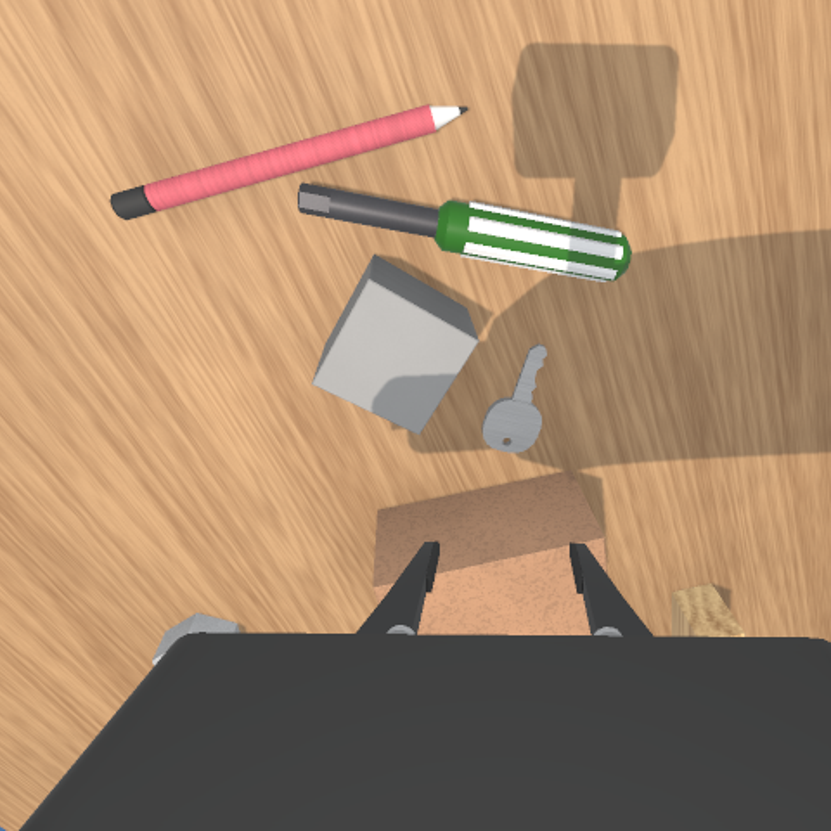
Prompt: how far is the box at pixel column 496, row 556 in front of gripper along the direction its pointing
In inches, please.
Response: Still 2.3in.

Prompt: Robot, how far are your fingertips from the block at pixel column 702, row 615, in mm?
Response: Approximately 186mm.

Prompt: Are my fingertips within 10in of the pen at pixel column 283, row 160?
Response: Yep.

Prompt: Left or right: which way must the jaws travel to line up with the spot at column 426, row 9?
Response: Looks like left.

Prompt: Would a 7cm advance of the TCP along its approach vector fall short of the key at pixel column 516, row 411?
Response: Yep.

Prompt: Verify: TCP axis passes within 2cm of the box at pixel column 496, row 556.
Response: Nope.

